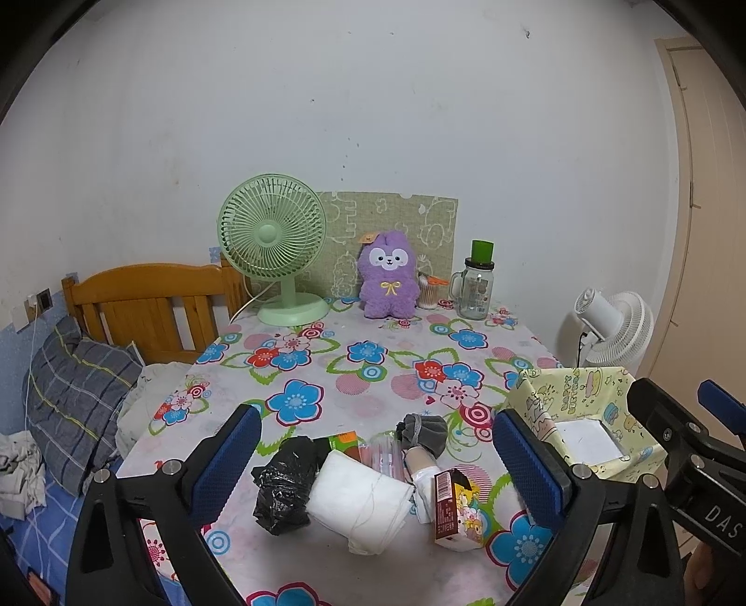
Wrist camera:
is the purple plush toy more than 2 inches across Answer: yes
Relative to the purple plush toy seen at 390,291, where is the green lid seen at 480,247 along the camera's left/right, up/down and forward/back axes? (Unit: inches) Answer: right by 8.1 inches; up by 4.0 inches; back by 1.2 inches
